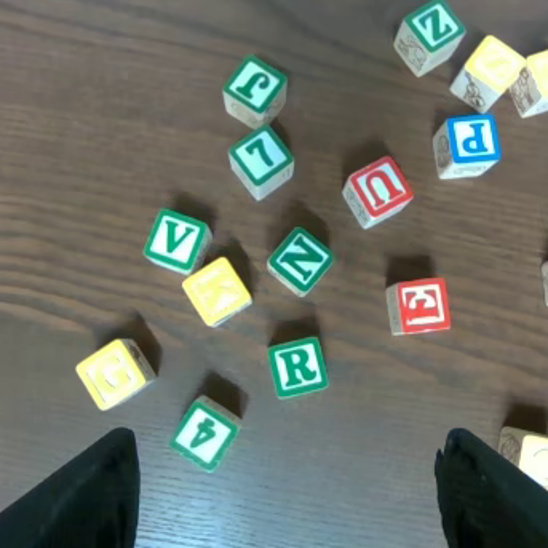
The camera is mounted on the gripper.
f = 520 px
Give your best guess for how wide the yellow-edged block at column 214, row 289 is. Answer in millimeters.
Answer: 29 millimeters
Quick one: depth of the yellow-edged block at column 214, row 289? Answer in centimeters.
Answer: 30 centimeters
